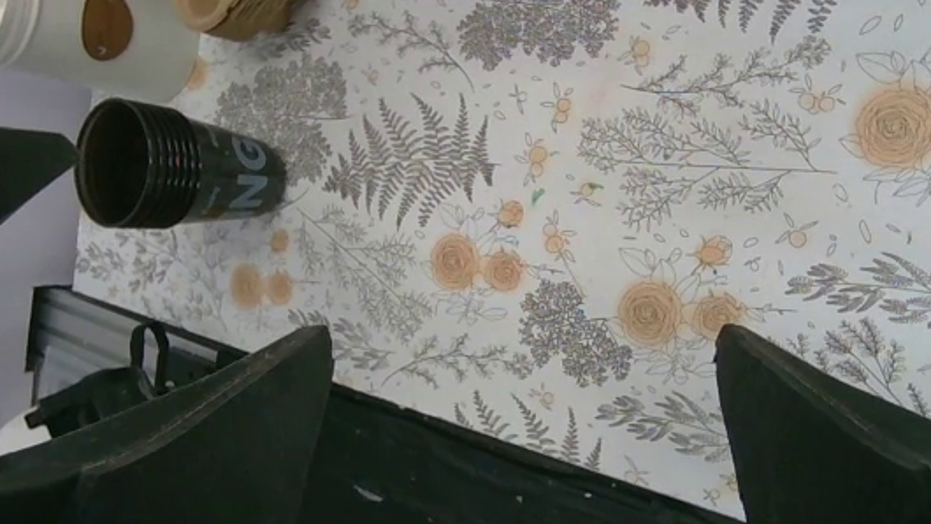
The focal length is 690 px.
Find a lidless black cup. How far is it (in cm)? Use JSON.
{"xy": [176, 164], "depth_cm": 46.9}
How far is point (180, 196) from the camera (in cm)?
47.9
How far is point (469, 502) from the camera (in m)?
0.49
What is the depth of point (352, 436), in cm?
54.3
